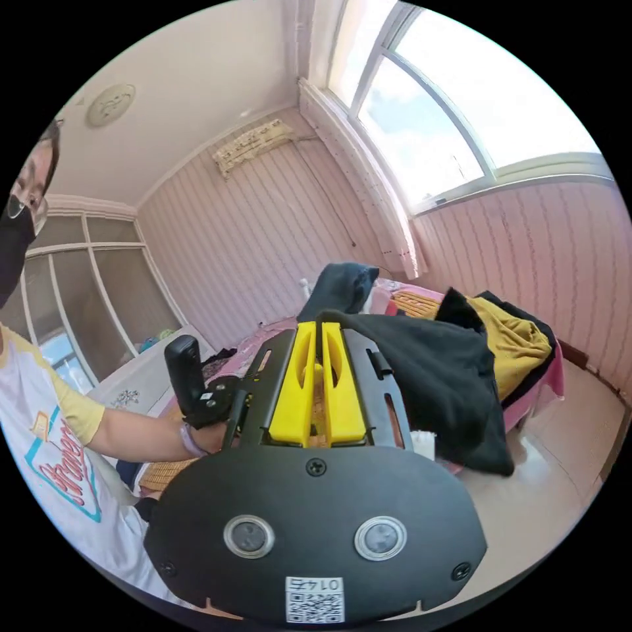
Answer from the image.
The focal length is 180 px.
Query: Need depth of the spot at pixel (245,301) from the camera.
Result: Approximately 2.18 meters
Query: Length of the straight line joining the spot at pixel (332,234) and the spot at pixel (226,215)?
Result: Approximately 1.29 meters
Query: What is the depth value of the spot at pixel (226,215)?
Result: Approximately 1.84 meters
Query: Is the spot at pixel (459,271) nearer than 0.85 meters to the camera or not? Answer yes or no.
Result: No
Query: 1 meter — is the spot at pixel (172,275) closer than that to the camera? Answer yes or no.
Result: No
